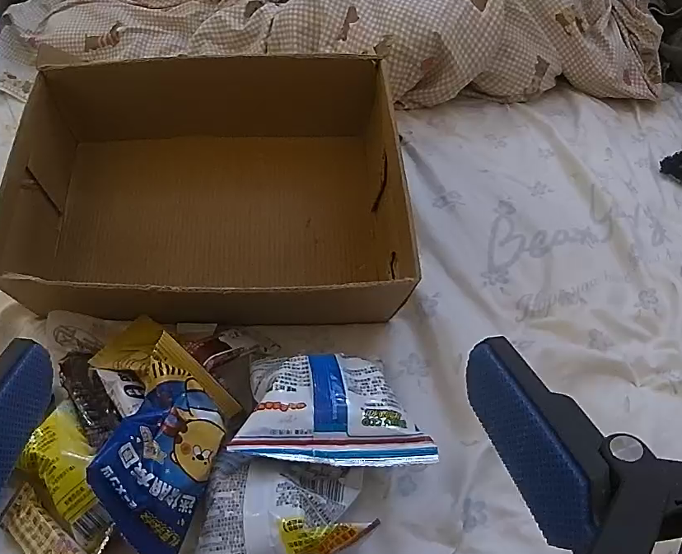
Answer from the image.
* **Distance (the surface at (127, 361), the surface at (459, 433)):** 8.4 inches.
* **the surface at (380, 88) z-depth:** 14.5 inches.
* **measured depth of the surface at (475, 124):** 23.0 inches.
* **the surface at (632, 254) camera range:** 16.0 inches.
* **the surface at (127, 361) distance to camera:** 11.7 inches.
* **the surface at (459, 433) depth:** 12.2 inches.
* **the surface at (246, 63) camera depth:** 13.9 inches.
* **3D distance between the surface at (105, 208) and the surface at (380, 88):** 9.9 inches.
